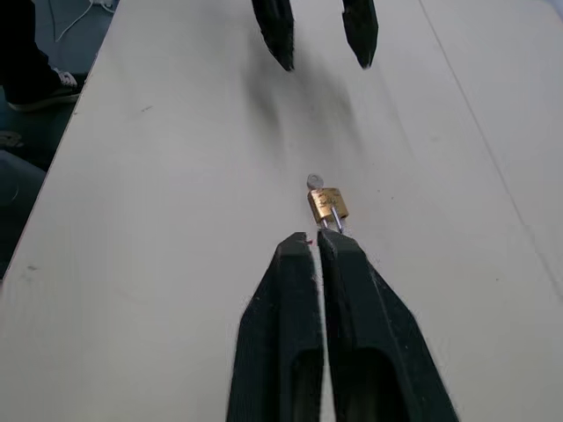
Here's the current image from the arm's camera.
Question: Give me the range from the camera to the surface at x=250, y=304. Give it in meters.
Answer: Approximately 0.071 m

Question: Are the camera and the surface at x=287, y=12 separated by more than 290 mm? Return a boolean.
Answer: False

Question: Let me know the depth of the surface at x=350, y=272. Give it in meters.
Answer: Approximately 0.072 m

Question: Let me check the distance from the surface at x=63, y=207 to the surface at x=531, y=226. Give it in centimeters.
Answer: Approximately 36.5 cm

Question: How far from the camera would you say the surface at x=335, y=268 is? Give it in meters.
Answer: Approximately 0.074 m

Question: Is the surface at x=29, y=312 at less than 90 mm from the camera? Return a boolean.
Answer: False

